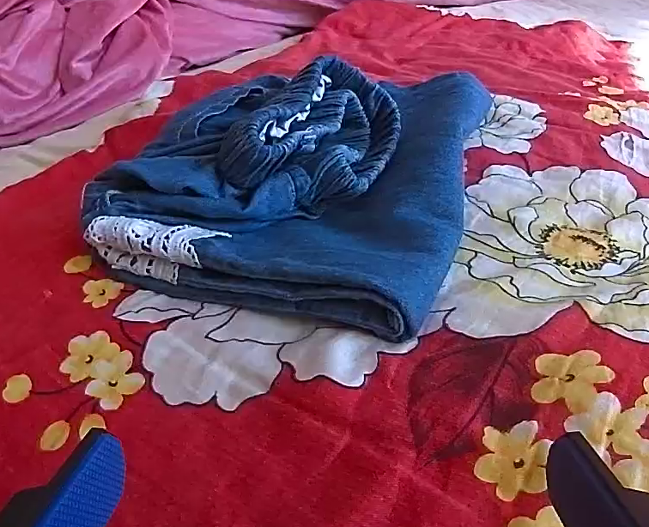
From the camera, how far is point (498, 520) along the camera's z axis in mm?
144

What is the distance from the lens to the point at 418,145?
0.920 ft

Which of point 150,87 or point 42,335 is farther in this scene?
point 150,87

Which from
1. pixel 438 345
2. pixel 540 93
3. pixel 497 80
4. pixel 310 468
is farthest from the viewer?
pixel 497 80

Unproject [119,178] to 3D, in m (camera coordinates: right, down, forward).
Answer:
(-0.107, -0.045, 0.259)

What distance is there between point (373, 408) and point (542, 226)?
139 millimetres

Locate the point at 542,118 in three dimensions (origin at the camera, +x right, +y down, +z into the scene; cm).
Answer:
(15.8, -10.7, 35.3)

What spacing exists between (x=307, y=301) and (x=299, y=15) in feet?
2.108

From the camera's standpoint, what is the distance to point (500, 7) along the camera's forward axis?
2.736 feet

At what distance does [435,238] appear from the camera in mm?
228

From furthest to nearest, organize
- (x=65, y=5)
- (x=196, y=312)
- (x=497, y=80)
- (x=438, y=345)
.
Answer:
(x=65, y=5) > (x=497, y=80) > (x=196, y=312) > (x=438, y=345)

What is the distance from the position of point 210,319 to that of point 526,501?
149 mm

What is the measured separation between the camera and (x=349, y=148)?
26.7cm

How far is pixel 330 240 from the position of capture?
0.806ft

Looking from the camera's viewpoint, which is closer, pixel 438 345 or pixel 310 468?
pixel 310 468

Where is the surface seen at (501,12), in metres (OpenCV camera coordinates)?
(0.303, -0.438, 0.803)

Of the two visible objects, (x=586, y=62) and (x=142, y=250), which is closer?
(x=142, y=250)

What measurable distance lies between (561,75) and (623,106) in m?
0.110

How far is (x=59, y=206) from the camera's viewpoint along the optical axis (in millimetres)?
348

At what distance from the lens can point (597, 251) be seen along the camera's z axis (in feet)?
0.780

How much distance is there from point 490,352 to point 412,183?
0.336 feet

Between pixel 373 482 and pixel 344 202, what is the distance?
0.501 ft

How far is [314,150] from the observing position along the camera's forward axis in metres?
0.272
